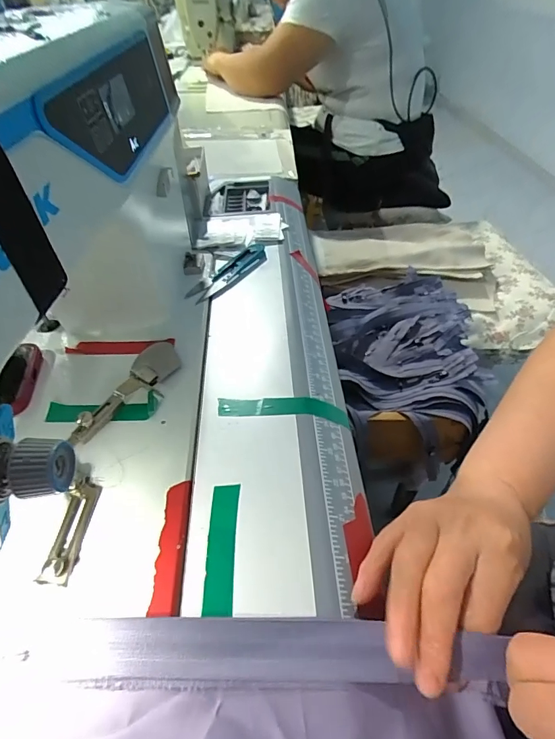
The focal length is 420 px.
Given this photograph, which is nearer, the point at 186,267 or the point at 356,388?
the point at 186,267

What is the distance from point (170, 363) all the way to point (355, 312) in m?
0.485

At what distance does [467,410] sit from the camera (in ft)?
2.001

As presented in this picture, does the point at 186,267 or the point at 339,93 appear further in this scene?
the point at 339,93

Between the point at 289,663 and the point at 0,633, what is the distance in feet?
0.501

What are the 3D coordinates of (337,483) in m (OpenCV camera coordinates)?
(0.041, 0.077, 0.285)

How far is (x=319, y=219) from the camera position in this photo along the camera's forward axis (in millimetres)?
2079

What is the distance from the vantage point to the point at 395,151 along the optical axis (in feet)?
3.998

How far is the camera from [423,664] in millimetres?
200

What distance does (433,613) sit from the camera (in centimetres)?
20.2

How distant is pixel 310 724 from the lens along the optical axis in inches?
7.55

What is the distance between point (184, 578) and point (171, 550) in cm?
1.8

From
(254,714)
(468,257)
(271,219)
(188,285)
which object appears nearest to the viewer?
(254,714)

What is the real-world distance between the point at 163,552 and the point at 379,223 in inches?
50.89

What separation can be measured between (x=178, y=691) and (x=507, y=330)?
900 mm

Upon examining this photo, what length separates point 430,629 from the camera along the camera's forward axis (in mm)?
201

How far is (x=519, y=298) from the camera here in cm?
93.5

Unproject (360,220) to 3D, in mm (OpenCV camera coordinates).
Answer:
(264, -475, 1341)

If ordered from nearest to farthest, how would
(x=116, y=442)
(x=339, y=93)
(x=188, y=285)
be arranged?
(x=116, y=442), (x=188, y=285), (x=339, y=93)

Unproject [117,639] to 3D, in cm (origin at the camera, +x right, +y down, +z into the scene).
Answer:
(-8.2, 13.9, 21.5)

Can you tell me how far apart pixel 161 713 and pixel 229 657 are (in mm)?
37

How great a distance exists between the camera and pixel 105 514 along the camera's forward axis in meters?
0.267

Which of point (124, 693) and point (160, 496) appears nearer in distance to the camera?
point (124, 693)
